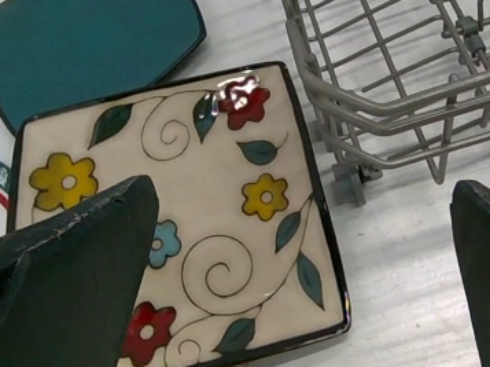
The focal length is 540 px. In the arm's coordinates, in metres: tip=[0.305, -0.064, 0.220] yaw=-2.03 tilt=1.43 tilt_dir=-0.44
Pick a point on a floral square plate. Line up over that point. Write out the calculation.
Floral square plate: pixel (243, 283)
Going straight down, the gripper lands at: (360, 336)
Gap right in the picture: about -0.071 m
Gap up in the picture: about 0.032 m
Picture right, in the arm's axes = (cos(yaw), sin(yaw)) = (cos(-2.03), sin(-2.03)) = (-0.443, -0.896)
Picture up, in the arm's axes = (-sin(yaw), cos(yaw)) = (0.896, -0.443)
Move = gap right * picture right + gap up * picture up = -0.071 * (-0.443, -0.896) + 0.032 * (0.896, -0.443) = (0.060, 0.049) m
Goal = tip + move = (0.305, -0.064) + (0.060, 0.049) = (0.365, -0.015) m
Length of the move = sqrt(0.060^2 + 0.049^2) = 0.077 m
Lined up before moving (within 0.02 m)? 0.077 >= 0.02, so no
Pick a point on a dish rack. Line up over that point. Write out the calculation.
Dish rack: pixel (423, 32)
Going straight down, the gripper lands at: (360, 336)
Gap right in the picture: about 0.059 m
Gap up in the picture: about 0.224 m
Picture right, in the arm's axes = (cos(yaw), sin(yaw)) = (cos(-2.03), sin(-2.03)) = (-0.443, -0.896)
Picture up, in the arm's axes = (-sin(yaw), cos(yaw)) = (0.896, -0.443)
Move = gap right * picture right + gap up * picture up = 0.059 * (-0.443, -0.896) + 0.224 * (0.896, -0.443) = (0.175, -0.152) m
Goal = tip + move = (0.305, -0.064) + (0.175, -0.152) = (0.480, -0.216) m
Length of the move = sqrt(0.175^2 + (-0.152)^2) = 0.232 m
Lined up before moving (within 0.02 m)? 0.232 >= 0.02, so no
